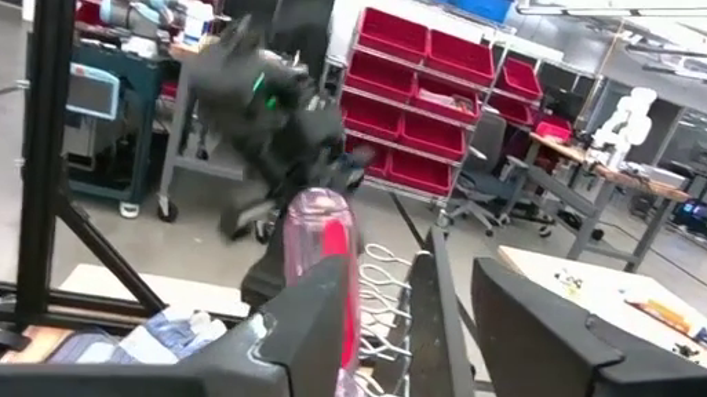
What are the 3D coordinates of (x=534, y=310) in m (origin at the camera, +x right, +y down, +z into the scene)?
(0.030, 0.019, 0.073)

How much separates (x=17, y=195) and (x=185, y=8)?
4.458 ft

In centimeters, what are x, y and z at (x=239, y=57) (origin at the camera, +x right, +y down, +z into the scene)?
(-10.7, -13.2, 41.7)

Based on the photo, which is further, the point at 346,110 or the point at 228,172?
the point at 346,110

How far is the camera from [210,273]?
229.7 centimetres

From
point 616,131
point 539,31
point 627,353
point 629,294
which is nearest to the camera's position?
point 627,353

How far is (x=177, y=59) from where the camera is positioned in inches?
94.77

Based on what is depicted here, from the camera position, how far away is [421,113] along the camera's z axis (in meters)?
3.551

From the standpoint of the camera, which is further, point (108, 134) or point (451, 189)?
point (451, 189)

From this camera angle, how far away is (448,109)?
11.590 feet

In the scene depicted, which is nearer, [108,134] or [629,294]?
[629,294]

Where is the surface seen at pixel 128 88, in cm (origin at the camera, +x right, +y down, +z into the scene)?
(-120.8, -59.1, 241.0)

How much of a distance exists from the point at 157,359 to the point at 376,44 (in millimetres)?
3154

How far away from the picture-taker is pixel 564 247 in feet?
13.097

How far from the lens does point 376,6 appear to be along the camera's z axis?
3.537 metres

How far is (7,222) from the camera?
2.184 meters

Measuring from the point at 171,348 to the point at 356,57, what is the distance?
3128 millimetres

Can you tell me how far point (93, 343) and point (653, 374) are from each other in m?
0.819

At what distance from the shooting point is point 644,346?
0.062m

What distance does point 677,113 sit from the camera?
17.610ft

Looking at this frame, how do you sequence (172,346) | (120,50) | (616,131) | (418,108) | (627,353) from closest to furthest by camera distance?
(627,353), (172,346), (120,50), (616,131), (418,108)

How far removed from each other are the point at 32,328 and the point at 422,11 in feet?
11.284

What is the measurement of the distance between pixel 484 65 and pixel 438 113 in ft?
1.725
